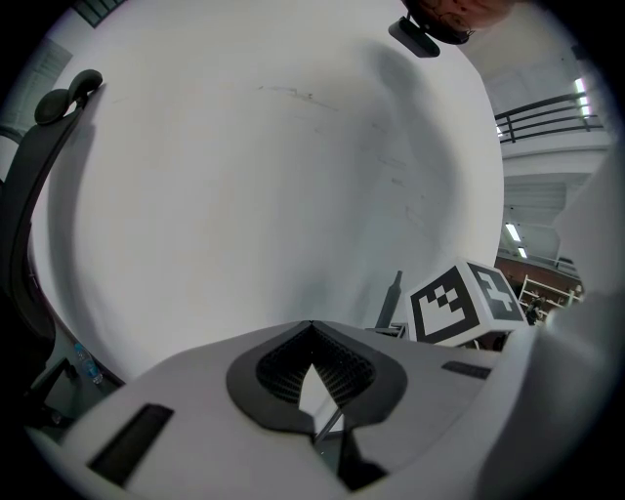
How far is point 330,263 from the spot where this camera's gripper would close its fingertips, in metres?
0.120

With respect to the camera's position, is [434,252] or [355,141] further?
[434,252]

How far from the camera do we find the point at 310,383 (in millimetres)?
261

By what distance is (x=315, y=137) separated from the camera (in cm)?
18.5

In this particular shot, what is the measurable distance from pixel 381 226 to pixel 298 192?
0.461 feet

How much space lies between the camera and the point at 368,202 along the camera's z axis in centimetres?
21.5

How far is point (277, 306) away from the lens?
0.726ft

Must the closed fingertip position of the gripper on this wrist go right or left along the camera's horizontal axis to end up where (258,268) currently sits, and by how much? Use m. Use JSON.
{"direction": "left", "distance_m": 0.085}

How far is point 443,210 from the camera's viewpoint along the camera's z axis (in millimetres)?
243

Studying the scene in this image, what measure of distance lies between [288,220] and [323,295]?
12.9 cm

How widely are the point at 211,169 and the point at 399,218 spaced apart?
30.5 centimetres

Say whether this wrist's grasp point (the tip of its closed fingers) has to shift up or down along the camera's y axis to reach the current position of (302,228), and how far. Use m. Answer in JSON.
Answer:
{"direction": "up", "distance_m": 0.085}

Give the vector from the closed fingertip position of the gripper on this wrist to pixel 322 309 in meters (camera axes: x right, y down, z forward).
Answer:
(0.011, 0.043, 0.124)

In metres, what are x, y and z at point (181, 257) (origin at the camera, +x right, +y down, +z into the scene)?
(-0.200, 0.010, 0.184)

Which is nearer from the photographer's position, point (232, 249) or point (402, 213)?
point (232, 249)

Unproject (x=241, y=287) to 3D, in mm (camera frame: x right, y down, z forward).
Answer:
(-105, 56, 207)

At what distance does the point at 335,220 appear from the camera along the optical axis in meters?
0.212

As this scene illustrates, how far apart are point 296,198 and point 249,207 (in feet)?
0.216

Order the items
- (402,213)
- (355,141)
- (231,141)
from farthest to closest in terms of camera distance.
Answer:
(402,213) > (355,141) > (231,141)

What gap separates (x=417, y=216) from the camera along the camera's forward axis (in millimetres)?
234

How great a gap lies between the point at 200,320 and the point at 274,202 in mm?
232

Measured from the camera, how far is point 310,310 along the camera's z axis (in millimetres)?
231

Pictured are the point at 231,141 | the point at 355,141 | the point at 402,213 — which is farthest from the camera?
the point at 402,213

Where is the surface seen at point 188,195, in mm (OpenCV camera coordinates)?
(-177, -80, 171)

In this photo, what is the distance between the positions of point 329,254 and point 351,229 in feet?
0.162

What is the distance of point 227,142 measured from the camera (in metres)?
0.166

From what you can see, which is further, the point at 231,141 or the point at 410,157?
the point at 410,157
